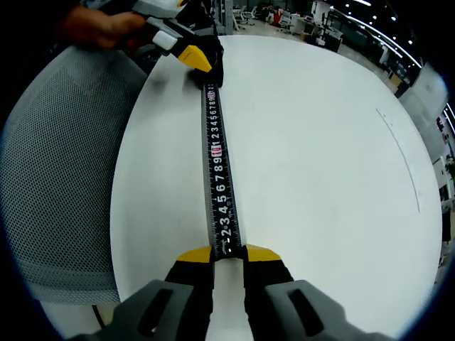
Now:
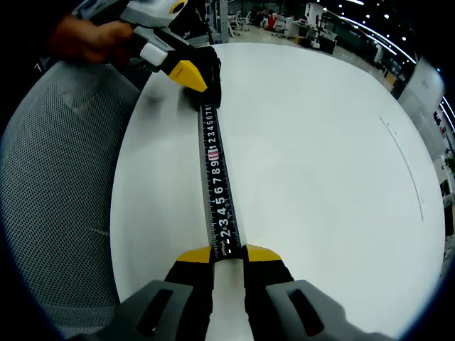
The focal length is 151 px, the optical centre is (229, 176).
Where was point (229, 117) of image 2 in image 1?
[229, 99]
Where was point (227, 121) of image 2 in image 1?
[228, 102]
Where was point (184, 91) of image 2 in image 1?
[189, 75]
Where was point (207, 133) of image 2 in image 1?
[207, 110]
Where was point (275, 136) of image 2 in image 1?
[271, 117]
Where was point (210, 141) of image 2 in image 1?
[210, 116]
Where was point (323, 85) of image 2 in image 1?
[323, 78]
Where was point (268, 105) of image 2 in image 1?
[267, 91]
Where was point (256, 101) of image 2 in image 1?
[255, 87]
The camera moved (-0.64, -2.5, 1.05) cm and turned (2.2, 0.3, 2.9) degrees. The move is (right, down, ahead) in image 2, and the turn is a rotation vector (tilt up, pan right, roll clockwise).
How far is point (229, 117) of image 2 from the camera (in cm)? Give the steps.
In image 1: (229, 99)
Lens distortion: too large to triangulate
Depth ≈ 19.9 cm
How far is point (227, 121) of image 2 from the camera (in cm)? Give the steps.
In image 1: (228, 102)
Lens distortion: too large to triangulate
Depth ≈ 19.6 cm
